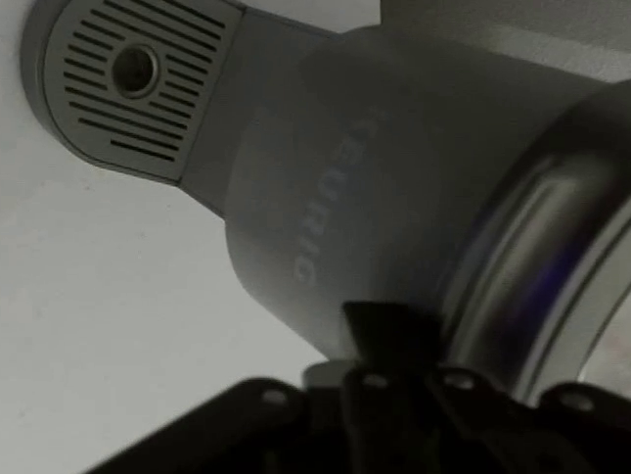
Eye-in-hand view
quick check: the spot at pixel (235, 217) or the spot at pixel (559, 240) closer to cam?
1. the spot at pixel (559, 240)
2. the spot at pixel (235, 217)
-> 1
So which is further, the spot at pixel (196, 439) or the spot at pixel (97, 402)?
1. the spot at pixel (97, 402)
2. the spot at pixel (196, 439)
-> 1
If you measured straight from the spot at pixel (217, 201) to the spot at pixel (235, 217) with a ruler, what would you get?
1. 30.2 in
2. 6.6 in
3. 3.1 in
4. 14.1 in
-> 2
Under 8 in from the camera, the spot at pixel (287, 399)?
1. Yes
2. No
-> 1
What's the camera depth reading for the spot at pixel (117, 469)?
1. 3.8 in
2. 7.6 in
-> 1
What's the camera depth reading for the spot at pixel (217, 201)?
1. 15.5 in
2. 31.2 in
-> 1
